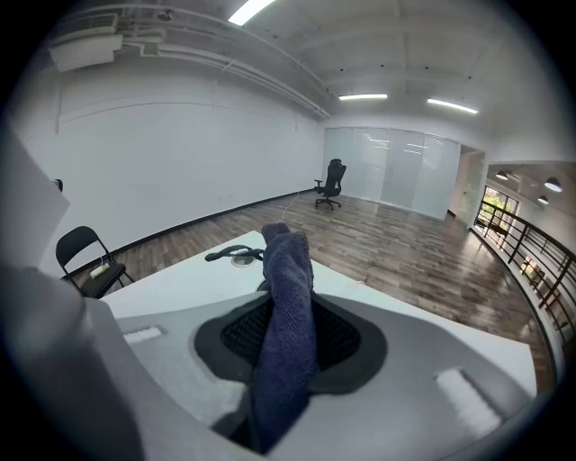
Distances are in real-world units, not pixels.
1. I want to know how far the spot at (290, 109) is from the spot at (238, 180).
230 centimeters
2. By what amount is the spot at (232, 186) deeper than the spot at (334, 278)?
225 centimeters
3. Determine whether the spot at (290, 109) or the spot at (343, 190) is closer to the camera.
the spot at (290, 109)
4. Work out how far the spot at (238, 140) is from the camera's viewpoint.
226 centimeters
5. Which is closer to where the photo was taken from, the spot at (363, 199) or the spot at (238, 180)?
the spot at (238, 180)
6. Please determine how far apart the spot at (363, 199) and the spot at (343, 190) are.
70 centimeters
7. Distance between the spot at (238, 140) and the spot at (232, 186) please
91 centimeters
